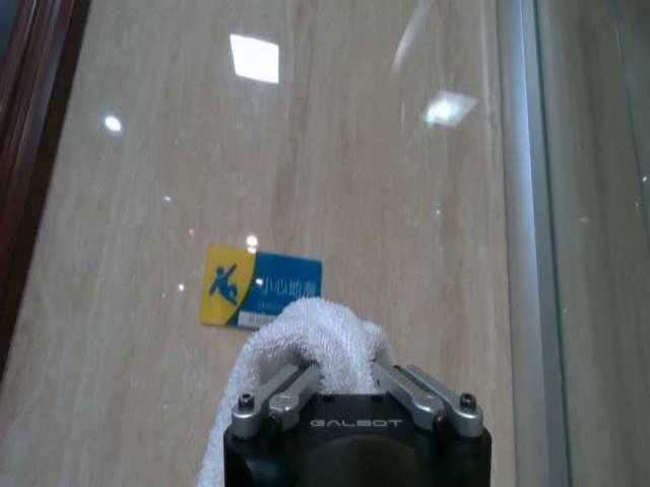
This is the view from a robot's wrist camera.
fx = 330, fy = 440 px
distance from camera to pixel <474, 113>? About 44.5 centimeters.
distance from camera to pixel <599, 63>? About 46.1 centimeters.
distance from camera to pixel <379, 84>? About 42.5 centimeters.
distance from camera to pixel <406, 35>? About 44.6 centimeters.
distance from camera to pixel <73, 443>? About 29.7 centimeters.
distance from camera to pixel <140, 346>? About 32.1 centimeters.
